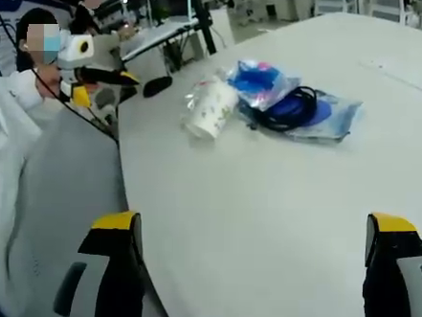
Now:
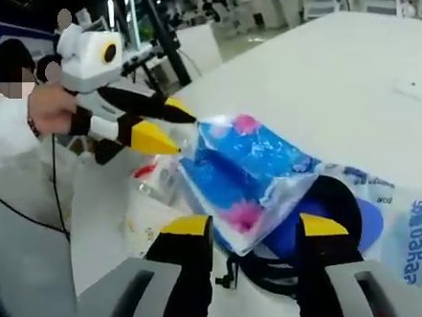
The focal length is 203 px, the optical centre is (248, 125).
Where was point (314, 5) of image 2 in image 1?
[324, 3]
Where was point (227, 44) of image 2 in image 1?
[240, 30]
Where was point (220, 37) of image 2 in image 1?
[233, 23]
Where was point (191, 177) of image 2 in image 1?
[233, 86]
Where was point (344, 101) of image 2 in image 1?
[322, 66]
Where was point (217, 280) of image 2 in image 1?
[247, 125]
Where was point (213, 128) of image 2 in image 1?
[248, 64]
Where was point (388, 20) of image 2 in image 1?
[379, 23]
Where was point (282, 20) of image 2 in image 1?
[294, 14]
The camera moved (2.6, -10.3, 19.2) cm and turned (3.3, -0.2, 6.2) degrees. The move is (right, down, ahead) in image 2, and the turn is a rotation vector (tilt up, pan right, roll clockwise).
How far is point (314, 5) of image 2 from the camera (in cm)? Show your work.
Match in image 1: (324, 3)
Lens distortion: too large to triangulate
Depth by eye ≈ 224.8 cm
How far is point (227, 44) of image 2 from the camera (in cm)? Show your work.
Match in image 1: (240, 30)
Lens distortion: too large to triangulate
Depth by eye ≈ 388.8 cm
